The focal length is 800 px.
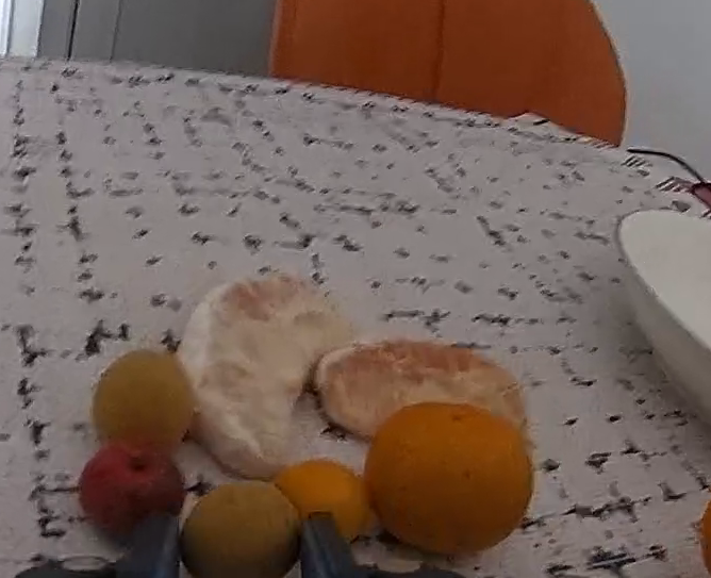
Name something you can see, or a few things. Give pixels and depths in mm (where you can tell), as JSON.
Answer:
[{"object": "orange chair", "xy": [445, 6], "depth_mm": 864}, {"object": "small orange fruit", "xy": [325, 496]}, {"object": "red fruit", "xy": [131, 485], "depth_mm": 167}, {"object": "yellow-green round fruit", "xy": [240, 539], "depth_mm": 139}]

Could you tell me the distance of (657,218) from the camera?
15.16 inches

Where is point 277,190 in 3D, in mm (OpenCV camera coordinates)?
(-35, -45, 359)

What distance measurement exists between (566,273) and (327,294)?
0.143m

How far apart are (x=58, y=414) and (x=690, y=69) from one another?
1.223m

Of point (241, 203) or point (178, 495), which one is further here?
point (241, 203)

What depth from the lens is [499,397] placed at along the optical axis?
24.5 cm

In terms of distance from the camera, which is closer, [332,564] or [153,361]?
[332,564]

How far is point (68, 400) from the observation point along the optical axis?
208 mm

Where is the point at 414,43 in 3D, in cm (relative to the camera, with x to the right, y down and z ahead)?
(6.9, -26.7, 83.5)

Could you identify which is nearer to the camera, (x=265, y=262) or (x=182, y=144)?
(x=265, y=262)

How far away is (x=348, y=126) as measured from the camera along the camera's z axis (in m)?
0.475

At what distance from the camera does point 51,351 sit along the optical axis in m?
0.220

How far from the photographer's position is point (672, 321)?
28.2cm

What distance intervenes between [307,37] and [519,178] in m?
0.309

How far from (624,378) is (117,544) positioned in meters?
0.215

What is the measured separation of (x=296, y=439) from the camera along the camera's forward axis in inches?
8.79

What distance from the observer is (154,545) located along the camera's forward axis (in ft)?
0.384
